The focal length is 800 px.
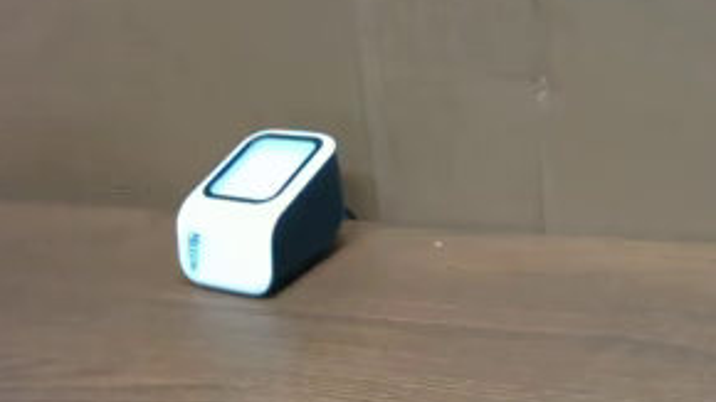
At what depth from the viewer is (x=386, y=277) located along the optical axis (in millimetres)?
595

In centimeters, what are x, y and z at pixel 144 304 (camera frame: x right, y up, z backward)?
(-15.4, -7.7, -60.7)

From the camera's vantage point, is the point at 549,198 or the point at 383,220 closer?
the point at 549,198

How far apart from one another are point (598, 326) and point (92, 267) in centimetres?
41.9

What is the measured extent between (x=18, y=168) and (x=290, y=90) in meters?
0.384

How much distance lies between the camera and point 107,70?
805mm

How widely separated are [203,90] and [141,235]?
0.142 m

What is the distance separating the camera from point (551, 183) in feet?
2.051

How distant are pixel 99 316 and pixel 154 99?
10.32 inches

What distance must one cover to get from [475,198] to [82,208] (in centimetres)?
40.6

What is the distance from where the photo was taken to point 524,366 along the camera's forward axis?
457 mm

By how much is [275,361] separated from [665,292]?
26.1 cm

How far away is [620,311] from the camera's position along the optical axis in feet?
1.642

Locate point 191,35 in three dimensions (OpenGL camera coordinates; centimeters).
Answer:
(-14.2, 14.3, -73.9)

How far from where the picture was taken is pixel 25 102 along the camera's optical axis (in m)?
0.881

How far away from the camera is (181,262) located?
67.4 cm

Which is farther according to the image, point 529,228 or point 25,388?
point 529,228

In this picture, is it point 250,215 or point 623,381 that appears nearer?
point 623,381

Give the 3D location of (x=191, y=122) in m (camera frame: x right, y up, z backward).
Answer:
(-0.150, 0.071, -0.773)

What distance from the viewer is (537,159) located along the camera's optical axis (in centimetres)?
62.4

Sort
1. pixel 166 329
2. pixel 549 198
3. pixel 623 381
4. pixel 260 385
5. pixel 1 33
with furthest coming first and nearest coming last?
pixel 1 33, pixel 549 198, pixel 166 329, pixel 260 385, pixel 623 381

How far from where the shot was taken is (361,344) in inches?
20.01

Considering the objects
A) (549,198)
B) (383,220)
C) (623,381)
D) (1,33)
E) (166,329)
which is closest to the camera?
(623,381)
